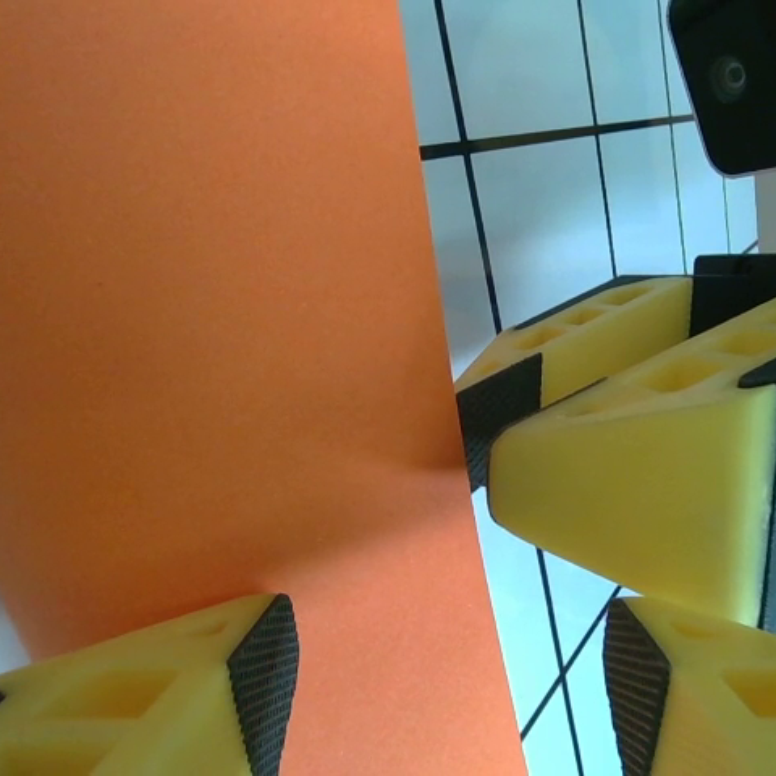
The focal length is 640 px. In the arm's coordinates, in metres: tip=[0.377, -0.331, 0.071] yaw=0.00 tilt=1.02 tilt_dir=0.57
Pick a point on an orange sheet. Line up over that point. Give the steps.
Orange sheet: at (191, 411)
Going straight down, the gripper lands at: (393, 610)
Error right in the image ≈ -0.032 m
Error up in the image ≈ 0.032 m
Image right, in the arm's axes = (cos(yaw), sin(yaw)) = (cos(0.00), sin(0.00)) = (1.000, 0.000)
Image up, in the arm's axes = (-sin(yaw), cos(yaw)) = (0.000, 1.000)
Move = error right × image right + error up × image up = -0.032 × (1.000, 0.000) + 0.032 × (0.000, 1.000) = (-0.032, 0.032) m
Goal = tip + move = (0.377, -0.331) + (-0.032, 0.032) = (0.345, -0.299) m
Distance to move = √((-0.032)² + 0.032²) = 0.045 m
Already lined up (within 0.02 m)? 0.045 ≥ 0.02, so no
